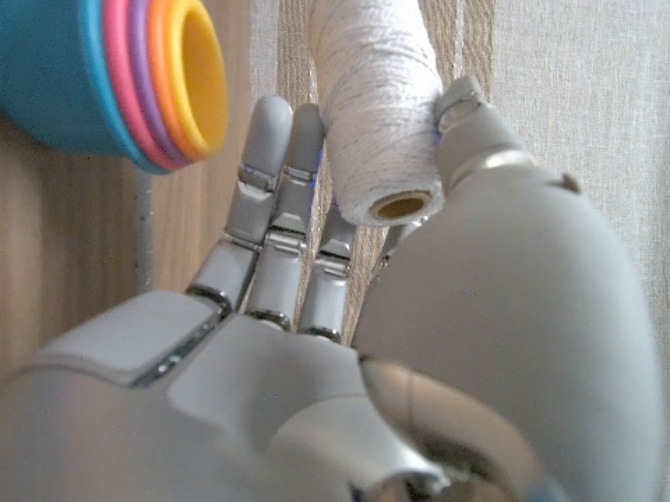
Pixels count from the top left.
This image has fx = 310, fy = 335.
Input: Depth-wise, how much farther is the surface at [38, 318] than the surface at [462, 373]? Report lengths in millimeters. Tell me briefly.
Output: Roughly 66 mm.
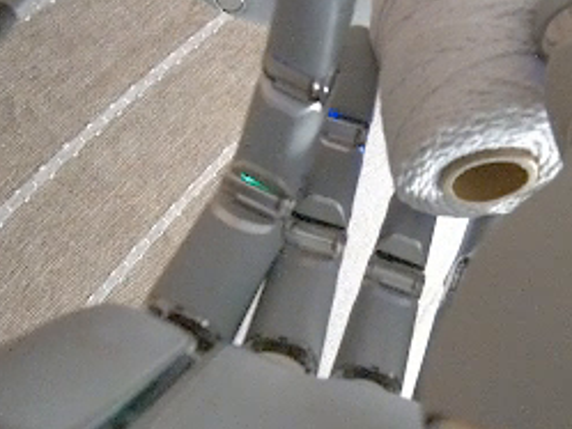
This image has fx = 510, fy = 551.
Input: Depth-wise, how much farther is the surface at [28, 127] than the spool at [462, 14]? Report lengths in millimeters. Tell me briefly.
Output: Roughly 438 mm.
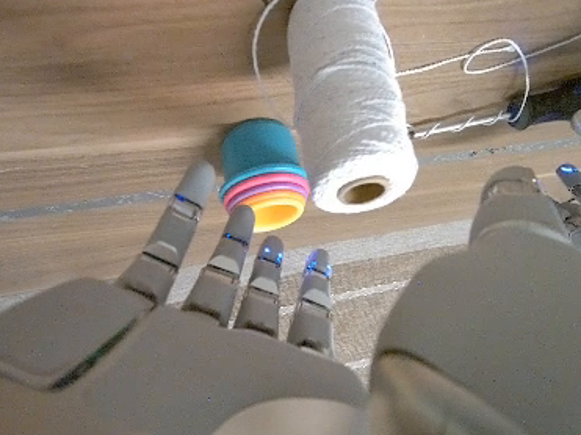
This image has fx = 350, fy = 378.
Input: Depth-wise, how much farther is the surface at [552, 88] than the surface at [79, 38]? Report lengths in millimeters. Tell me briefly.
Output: Roughly 145 mm.
